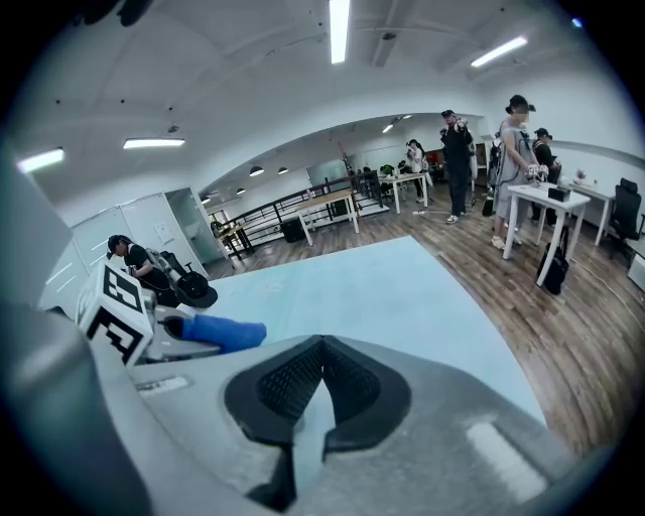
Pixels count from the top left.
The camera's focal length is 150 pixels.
### Depth reading at the spot at pixel 410,343? No need to be exact.
about 249 millimeters

### Tell me the distance between the camera and the spot at pixel 298,316. No need to be exact.
about 396 millimeters

### The spot at pixel 245,265 further away than the spot at pixel 463,277?
yep

### What distance separates the spot at pixel 363,205 from the camera? No need to be exact.
about 3957 millimeters

### What is the Euclidean distance between the spot at pixel 245,265 and the spot at pixel 449,290? No need to be exact.
about 3380 millimeters

